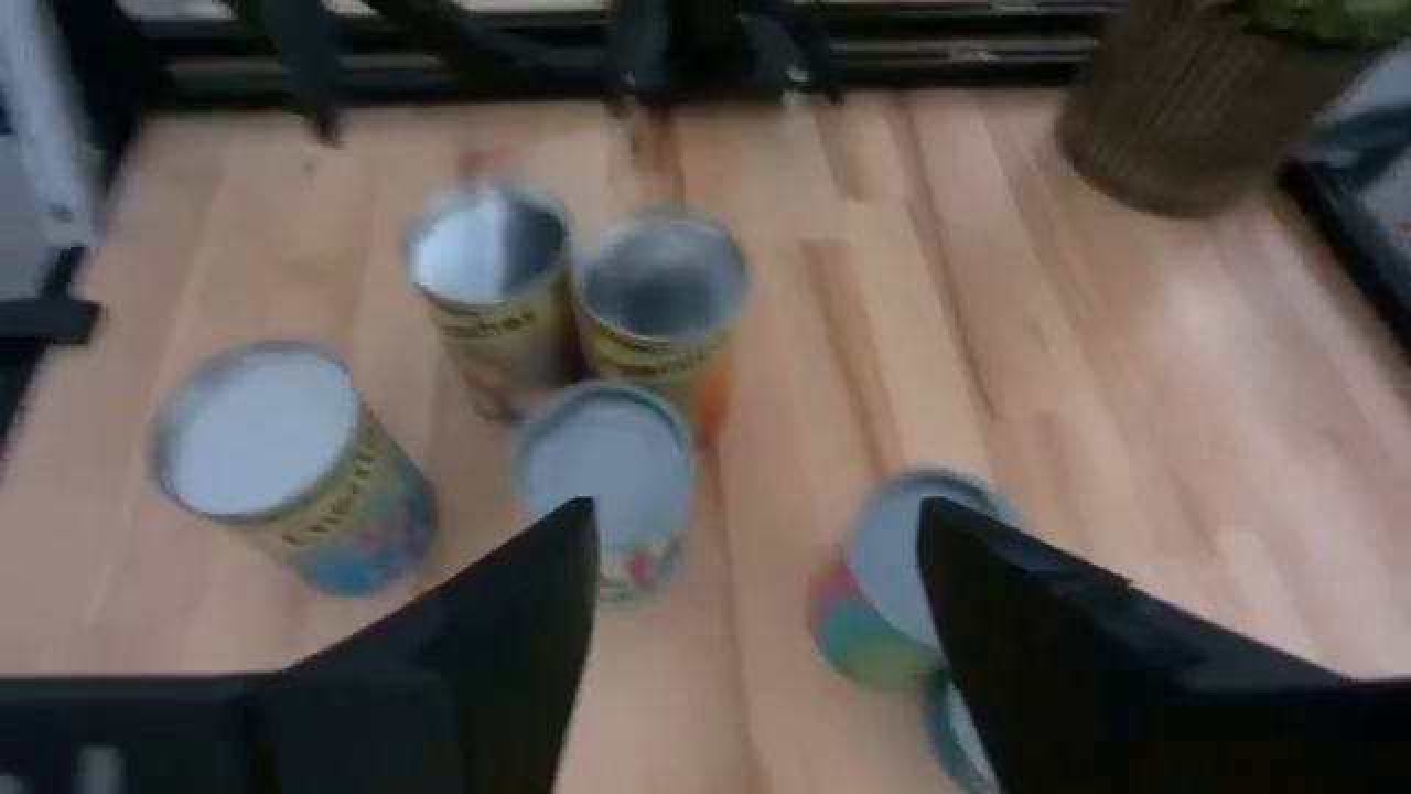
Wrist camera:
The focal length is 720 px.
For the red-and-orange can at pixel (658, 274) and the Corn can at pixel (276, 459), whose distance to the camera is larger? The red-and-orange can
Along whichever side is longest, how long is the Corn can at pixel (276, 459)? 11.2 centimeters
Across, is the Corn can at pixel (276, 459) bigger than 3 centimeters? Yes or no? Yes
